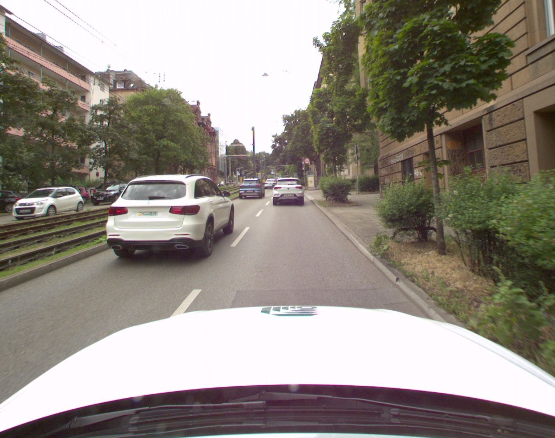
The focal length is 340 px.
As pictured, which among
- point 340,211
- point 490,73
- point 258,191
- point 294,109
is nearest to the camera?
point 490,73

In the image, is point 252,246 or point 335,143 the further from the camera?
point 335,143

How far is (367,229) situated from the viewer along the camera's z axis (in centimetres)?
877

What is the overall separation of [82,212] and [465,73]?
60.1 ft

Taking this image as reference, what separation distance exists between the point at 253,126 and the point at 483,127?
44078mm

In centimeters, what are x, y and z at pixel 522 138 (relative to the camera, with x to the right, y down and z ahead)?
(531, -172, 716)

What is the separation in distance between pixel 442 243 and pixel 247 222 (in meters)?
7.50

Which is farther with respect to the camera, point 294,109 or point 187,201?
point 294,109

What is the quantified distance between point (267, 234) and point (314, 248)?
2.11 meters

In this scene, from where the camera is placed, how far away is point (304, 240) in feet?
27.6

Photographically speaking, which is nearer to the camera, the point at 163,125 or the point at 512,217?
the point at 512,217

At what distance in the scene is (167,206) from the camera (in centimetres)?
562

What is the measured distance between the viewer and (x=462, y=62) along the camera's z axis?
144 inches

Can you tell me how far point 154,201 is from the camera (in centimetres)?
558

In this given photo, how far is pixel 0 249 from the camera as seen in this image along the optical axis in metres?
7.91

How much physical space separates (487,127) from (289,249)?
5826 millimetres

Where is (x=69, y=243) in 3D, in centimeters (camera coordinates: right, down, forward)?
(-477, 54, 812)

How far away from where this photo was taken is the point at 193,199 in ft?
20.6

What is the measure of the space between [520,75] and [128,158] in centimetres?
3327

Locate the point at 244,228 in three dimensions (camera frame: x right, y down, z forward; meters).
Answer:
(-0.97, 0.26, 10.46)

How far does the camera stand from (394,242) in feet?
20.7

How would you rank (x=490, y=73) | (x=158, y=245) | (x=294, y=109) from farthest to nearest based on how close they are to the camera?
(x=294, y=109)
(x=158, y=245)
(x=490, y=73)

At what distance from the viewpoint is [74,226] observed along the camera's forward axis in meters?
12.3
